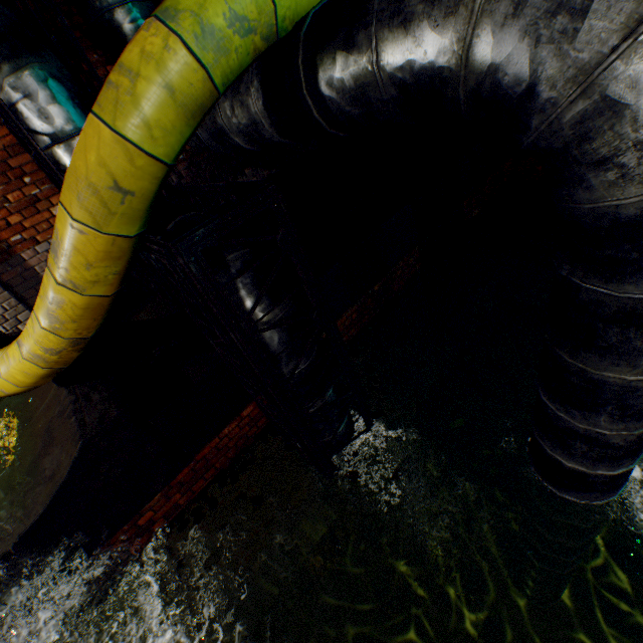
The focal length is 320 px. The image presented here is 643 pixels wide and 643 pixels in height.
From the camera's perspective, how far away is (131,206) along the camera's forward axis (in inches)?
68.4

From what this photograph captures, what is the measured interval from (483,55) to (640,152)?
0.61 metres

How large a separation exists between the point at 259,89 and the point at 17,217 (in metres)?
3.45

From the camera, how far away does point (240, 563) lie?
4402 mm

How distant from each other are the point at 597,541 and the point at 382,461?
4.43 metres

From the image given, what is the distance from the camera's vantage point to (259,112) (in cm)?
212

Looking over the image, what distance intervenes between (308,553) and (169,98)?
644cm

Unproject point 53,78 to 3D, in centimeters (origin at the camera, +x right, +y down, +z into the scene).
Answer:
(-223, -202, 267)

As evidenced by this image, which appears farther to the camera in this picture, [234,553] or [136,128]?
[234,553]

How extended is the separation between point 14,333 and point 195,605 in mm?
4007

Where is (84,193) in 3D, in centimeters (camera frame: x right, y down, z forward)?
(-120, -65, 163)

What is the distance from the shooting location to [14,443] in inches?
134

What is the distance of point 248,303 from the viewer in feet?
7.57

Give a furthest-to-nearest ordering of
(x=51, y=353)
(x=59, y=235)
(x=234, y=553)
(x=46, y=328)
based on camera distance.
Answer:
(x=234, y=553) > (x=51, y=353) > (x=46, y=328) > (x=59, y=235)

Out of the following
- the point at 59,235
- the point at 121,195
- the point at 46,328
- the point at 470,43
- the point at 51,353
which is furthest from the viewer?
the point at 51,353

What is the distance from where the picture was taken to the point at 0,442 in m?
3.54

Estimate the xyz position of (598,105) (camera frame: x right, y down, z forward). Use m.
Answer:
(0.89, -0.69, 1.03)

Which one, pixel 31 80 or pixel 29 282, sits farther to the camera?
pixel 29 282

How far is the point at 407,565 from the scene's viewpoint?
5.46 meters

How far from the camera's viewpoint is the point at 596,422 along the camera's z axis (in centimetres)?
185

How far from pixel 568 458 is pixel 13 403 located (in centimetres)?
587

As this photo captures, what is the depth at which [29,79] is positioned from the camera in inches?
102
